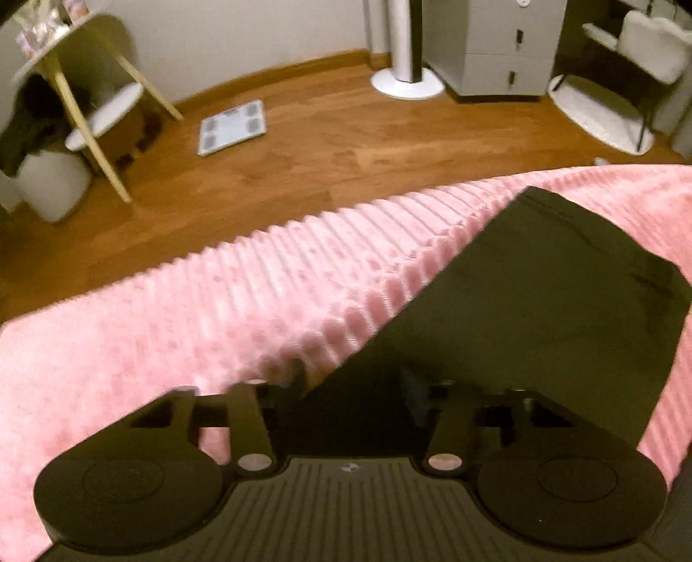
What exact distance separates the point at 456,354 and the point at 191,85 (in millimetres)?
1592

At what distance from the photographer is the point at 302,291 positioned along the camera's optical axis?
173 millimetres

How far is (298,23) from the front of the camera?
0.994 meters

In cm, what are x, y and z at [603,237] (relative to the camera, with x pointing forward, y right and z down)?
(17.0, 17.3, -4.0)

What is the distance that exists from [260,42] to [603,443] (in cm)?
157.0

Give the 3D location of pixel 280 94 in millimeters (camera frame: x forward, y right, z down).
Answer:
(1158, -311, -861)

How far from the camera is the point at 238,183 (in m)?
0.957

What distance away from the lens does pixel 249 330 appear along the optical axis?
6.58 inches

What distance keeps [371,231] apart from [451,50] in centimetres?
114.5

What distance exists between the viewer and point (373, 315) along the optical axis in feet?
0.543

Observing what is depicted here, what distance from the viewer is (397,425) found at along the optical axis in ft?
0.441

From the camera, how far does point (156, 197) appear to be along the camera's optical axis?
98.6 centimetres

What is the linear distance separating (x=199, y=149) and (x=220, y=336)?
119.7cm

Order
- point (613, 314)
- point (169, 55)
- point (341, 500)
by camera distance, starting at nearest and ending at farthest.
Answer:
point (341, 500)
point (613, 314)
point (169, 55)

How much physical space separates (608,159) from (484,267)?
130.4 centimetres

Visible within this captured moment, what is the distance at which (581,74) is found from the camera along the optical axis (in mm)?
1036

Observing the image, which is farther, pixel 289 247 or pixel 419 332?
pixel 289 247

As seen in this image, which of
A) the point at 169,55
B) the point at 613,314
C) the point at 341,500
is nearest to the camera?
the point at 341,500

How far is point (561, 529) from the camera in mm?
33

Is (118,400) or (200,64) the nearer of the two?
(118,400)

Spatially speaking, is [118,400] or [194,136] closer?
[118,400]

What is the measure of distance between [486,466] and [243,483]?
4.7 centimetres

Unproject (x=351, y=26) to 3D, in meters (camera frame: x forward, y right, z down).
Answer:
(1.055, -0.008, -1.192)
